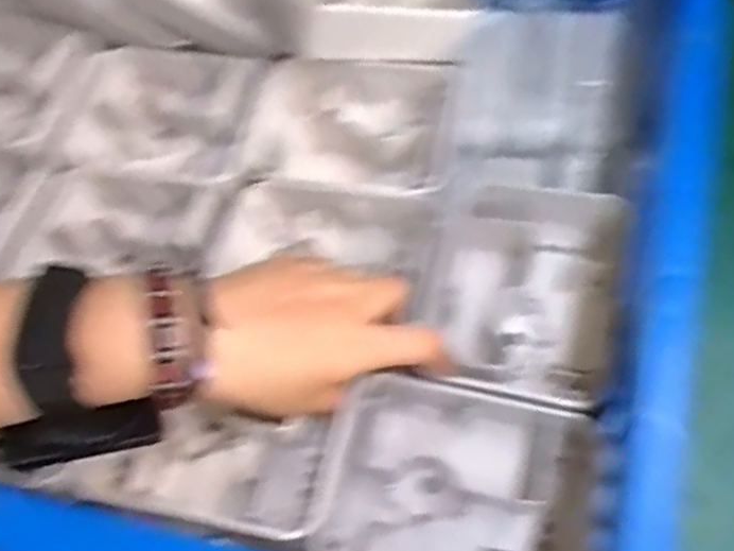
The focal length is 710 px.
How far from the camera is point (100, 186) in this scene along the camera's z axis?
0.465 metres

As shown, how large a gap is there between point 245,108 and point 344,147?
0.070 meters

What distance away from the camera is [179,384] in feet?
0.959

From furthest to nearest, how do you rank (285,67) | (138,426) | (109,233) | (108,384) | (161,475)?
1. (285,67)
2. (109,233)
3. (161,475)
4. (138,426)
5. (108,384)

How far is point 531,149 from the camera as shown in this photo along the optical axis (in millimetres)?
483

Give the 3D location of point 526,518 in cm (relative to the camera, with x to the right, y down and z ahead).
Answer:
(8.1, 12.4, 35.8)

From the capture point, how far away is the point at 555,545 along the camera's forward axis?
0.354 m

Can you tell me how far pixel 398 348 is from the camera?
0.347 meters

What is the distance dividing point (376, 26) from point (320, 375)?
0.235 meters

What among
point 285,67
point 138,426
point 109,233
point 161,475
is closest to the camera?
point 138,426

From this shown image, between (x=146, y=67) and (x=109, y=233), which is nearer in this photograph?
(x=109, y=233)

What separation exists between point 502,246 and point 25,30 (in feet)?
1.304

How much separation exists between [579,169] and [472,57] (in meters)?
0.108

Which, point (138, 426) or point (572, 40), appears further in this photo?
point (572, 40)

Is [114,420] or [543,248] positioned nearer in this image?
[114,420]

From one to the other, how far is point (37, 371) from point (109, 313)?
35mm

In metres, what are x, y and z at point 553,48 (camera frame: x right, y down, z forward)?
(0.131, -0.160, 0.495)

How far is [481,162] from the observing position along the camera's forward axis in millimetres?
446

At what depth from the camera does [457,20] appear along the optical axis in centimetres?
46.5

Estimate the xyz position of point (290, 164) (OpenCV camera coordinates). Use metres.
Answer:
(-0.048, -0.070, 0.453)

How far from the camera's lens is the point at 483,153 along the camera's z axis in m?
0.463

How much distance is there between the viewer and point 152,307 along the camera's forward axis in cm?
29.2

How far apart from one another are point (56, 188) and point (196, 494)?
215 millimetres
